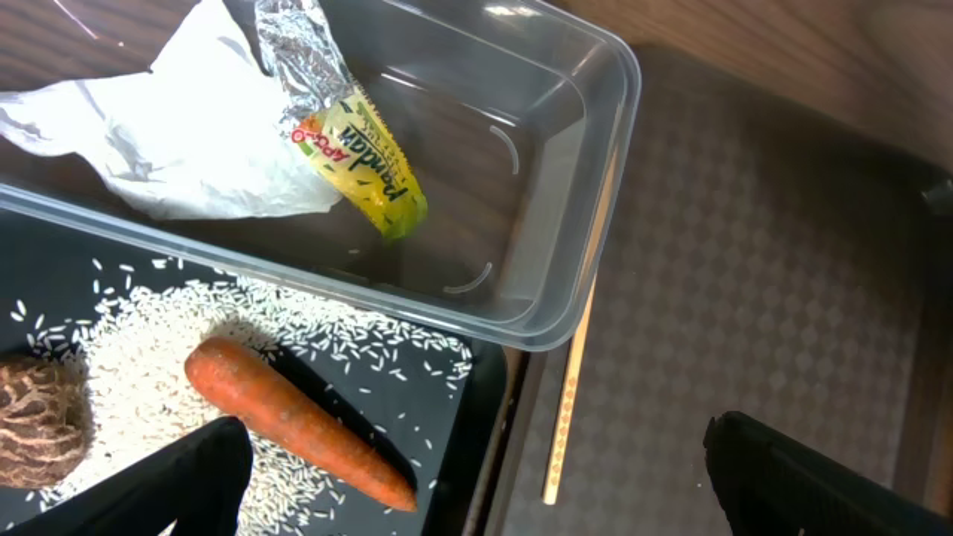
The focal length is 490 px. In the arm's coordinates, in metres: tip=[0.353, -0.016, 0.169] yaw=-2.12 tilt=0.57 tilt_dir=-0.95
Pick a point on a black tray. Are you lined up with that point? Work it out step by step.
Black tray: pixel (48, 268)
Where the gripper would land: (400, 349)
Error right in the picture ≈ -0.169 m
Error up in the picture ≈ 0.040 m
Picture right, in the arm's axes = (cos(yaw), sin(yaw)) = (cos(-2.12), sin(-2.12)) = (-0.522, -0.853)
Picture up, in the arm's axes = (-sin(yaw), cos(yaw)) = (0.853, -0.522)
Move = error right * picture right + error up * picture up = -0.169 * (-0.522, -0.853) + 0.040 * (0.853, -0.522) = (0.122, 0.123) m
New position = tip + move = (0.353, -0.016) + (0.122, 0.123) = (0.475, 0.107) m
Distance to move = sqrt(0.122^2 + 0.123^2) = 0.173 m
Lined up (within 0.02 m)? 0.173 >= 0.02, so no
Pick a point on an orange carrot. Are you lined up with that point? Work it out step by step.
Orange carrot: pixel (246, 389)
Where the gripper would land: (400, 349)
Error right in the picture ≈ -0.072 m
Error up in the picture ≈ -0.015 m
Picture right, in the arm's axes = (cos(yaw), sin(yaw)) = (cos(-2.12), sin(-2.12)) = (-0.522, -0.853)
Picture up, in the arm's axes = (-sin(yaw), cos(yaw)) = (0.853, -0.522)
Move = error right * picture right + error up * picture up = -0.072 * (-0.522, -0.853) + (-0.015) * (0.853, -0.522) = (0.025, 0.069) m
New position = tip + move = (0.353, -0.016) + (0.025, 0.069) = (0.378, 0.053) m
Distance to move = sqrt(0.025^2 + 0.069^2) = 0.073 m
Lined up (within 0.02 m)? 0.073 >= 0.02, so no
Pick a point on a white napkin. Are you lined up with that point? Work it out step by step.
White napkin: pixel (170, 127)
Where the gripper would land: (400, 349)
Error right in the picture ≈ -0.115 m
Error up in the picture ≈ 0.109 m
Picture right, in the arm's axes = (cos(yaw), sin(yaw)) = (cos(-2.12), sin(-2.12)) = (-0.522, -0.853)
Picture up, in the arm's axes = (-sin(yaw), cos(yaw)) = (0.853, -0.522)
Move = error right * picture right + error up * picture up = -0.115 * (-0.522, -0.853) + 0.109 * (0.853, -0.522) = (0.153, 0.041) m
New position = tip + move = (0.353, -0.016) + (0.153, 0.041) = (0.506, 0.025) m
Distance to move = sqrt(0.153^2 + 0.041^2) = 0.158 m
Lined up (within 0.02 m)? 0.158 >= 0.02, so no
